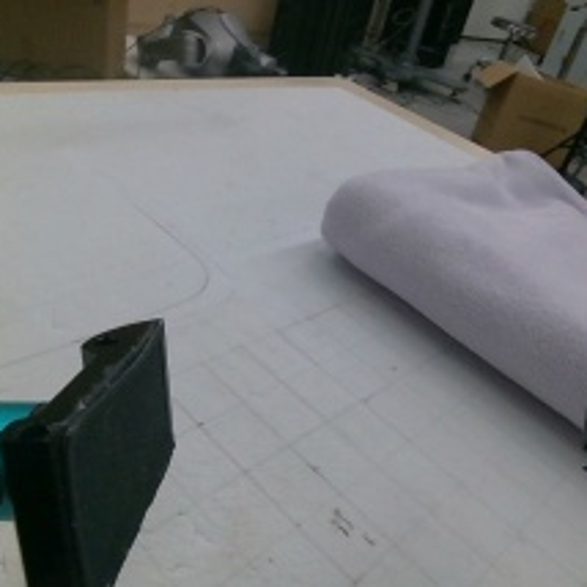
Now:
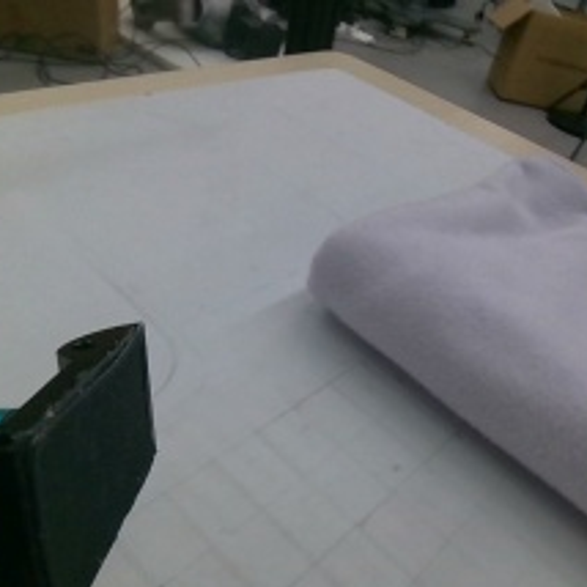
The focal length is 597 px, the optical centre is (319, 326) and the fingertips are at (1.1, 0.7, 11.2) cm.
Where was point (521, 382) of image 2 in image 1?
[499, 293]
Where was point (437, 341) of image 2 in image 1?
[431, 264]
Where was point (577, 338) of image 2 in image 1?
[546, 270]
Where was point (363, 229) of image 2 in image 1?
[370, 179]
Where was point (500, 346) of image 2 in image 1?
[483, 269]
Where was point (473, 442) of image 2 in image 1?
[459, 356]
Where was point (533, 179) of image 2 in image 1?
[513, 168]
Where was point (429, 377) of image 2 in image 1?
[423, 298]
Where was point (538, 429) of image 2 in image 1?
[513, 329]
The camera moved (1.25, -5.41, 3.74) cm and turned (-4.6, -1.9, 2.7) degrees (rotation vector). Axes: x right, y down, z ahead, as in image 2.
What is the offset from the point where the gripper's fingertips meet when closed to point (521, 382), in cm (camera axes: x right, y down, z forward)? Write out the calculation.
Match in image 1: (499, 293)
Lens distortion: small
With the camera's turn undone = (499, 293) rotated by (4.6, 1.9, -2.7) degrees = (519, 235)
Disparity in y = 235 - 382 = -147 px
Pixels from centre = 235 - 326 = -91 px
Depth = (focal length * move down - pixels from centre * move ahead) / disparity = (597 * (-5.41) - (-91) * 3.74) / (-147) = (-3229.77 - (-340.34)) / (-147) = -2889.43 / (-147) = 19.7 cm
Right of the camera = (x - centre x) * depth / focal length = (521 - 319) * 19.7 / 597 = 6.7 cm
Down from the camera = (y - centre y) * depth / focal length = (382 - 326) * 19.7 / 597 = 1.8 cm
From the fingertips = (right, down, depth) - fingertips = (6.7, 1.8, 19.7) - (1.1, 0.7, 11.2) = (5.6, 1.1, 8.5) cm
Between the fingers? no
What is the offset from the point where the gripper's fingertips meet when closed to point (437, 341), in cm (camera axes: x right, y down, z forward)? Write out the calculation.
Match in image 1: (431, 264)
Lens distortion: small
With the camera's turn undone = (431, 264) rotated by (4.6, 1.9, -2.7) degrees = (449, 209)
Disparity in y = 209 - 341 = -132 px
Pixels from centre = 209 - 326 = -117 px
Depth = (focal length * move down - pixels from centre * move ahead) / disparity = (597 * (-5.41) - (-117) * 3.74) / (-132) = (-3229.77 - (-437.58)) / (-132) = -2792.19 / (-132) = 21.2 cm
Right of the camera = (x - centre x) * depth / focal length = (437 - 319) * 21.2 / 597 = 4.2 cm
Down from the camera = (y - centre y) * depth / focal length = (341 - 326) * 21.2 / 597 = 0.5 cm
From the fingertips = (right, down, depth) - fingertips = (4.2, 0.5, 21.2) - (1.1, 0.7, 11.2) = (3.1, -0.2, 10.0) cm
Between the fingers? no
